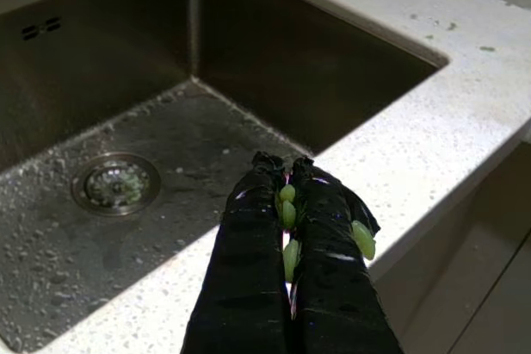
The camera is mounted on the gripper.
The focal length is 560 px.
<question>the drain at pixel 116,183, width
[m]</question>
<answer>0.11</answer>
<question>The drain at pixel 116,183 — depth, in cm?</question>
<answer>73</answer>
